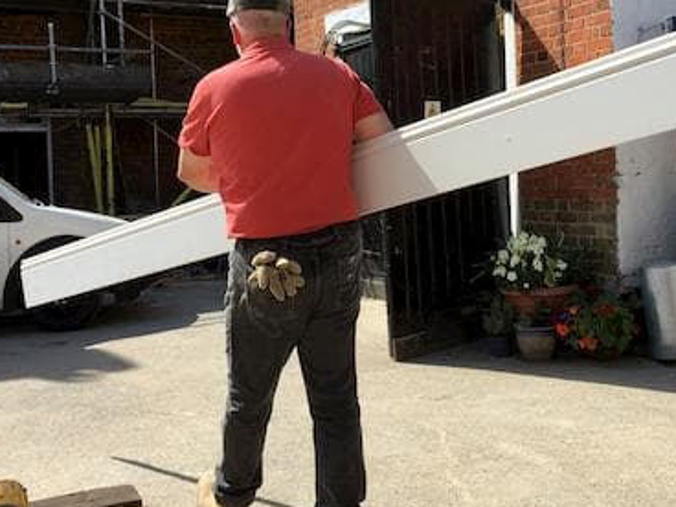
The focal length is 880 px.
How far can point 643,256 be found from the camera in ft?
20.7

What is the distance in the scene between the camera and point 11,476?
427 centimetres

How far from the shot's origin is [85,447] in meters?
4.64

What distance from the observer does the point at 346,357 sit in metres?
2.90

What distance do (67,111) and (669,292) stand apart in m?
10.2

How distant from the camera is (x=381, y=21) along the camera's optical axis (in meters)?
6.25

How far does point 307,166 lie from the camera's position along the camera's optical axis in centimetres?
262

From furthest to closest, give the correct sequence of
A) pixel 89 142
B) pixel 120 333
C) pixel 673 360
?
pixel 89 142 → pixel 120 333 → pixel 673 360

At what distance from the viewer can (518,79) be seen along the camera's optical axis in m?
6.90

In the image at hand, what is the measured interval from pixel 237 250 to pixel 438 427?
7.56 ft

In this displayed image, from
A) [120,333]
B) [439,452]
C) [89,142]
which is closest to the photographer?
[439,452]

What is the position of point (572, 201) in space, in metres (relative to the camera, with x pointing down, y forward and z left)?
(-0.39, 6.56, -1.76)

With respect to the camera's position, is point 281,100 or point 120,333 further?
point 120,333

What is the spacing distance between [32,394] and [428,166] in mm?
4494

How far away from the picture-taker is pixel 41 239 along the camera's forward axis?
8.14m

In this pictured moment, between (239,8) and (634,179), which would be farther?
(634,179)

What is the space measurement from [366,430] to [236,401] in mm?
1830

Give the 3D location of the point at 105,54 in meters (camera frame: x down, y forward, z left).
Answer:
(-3.24, 14.13, 3.78)

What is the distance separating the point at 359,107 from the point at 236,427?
117 centimetres

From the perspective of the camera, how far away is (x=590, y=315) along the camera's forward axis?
5.94 meters

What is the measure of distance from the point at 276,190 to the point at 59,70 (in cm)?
1108

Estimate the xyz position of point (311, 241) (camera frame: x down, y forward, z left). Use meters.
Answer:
(-0.04, 2.72, 0.08)

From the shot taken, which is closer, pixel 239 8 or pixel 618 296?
pixel 239 8
